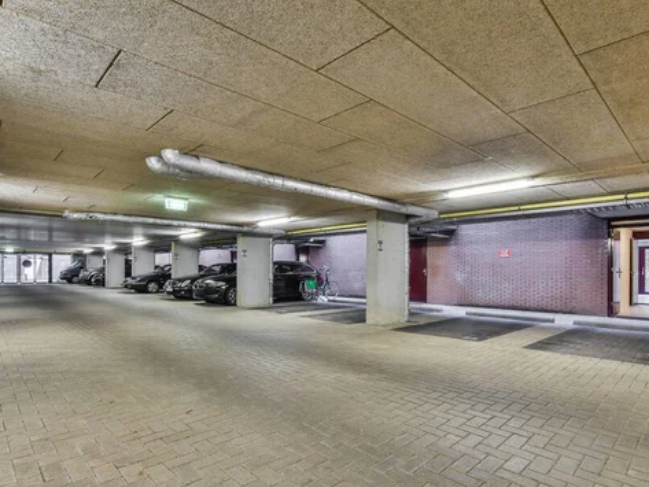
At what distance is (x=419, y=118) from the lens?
389cm

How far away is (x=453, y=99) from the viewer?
11.3ft

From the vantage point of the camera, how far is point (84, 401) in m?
3.95

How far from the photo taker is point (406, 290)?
980cm

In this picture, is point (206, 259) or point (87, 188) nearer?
point (87, 188)

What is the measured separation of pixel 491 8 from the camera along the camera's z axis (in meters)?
2.26

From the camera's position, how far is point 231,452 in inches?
112

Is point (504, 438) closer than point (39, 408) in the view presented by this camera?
Yes

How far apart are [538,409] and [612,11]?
10.8ft

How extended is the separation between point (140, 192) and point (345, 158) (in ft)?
15.6

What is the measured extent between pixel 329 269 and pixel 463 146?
14.1 metres

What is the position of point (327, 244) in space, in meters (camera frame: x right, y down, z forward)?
(0.15, 0.08, 18.63)

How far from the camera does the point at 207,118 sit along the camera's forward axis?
3.99 m

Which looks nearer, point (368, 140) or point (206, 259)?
point (368, 140)

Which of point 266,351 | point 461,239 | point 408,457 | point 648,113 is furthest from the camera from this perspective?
point 461,239

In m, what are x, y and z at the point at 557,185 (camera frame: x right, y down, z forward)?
(4.15, -1.02, 6.85)

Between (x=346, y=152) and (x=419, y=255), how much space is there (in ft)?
34.8

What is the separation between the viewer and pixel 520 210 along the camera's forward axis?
9.12m

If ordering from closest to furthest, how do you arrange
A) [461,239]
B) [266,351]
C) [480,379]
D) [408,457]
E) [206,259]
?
[408,457], [480,379], [266,351], [461,239], [206,259]

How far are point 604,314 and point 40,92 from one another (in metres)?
12.4

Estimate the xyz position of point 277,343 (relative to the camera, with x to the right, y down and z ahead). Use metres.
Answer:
(-0.81, 1.76, 6.85)

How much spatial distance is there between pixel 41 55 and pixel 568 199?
9102mm

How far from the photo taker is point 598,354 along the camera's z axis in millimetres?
5978
